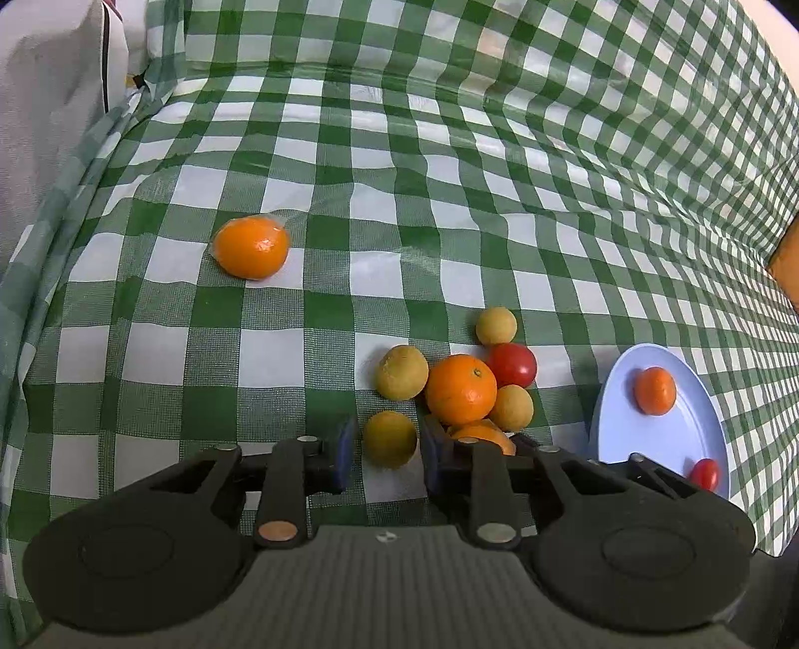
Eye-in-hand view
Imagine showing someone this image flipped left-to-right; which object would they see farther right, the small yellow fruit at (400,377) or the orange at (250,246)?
the orange
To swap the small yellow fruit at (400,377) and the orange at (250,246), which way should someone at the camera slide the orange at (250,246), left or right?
right
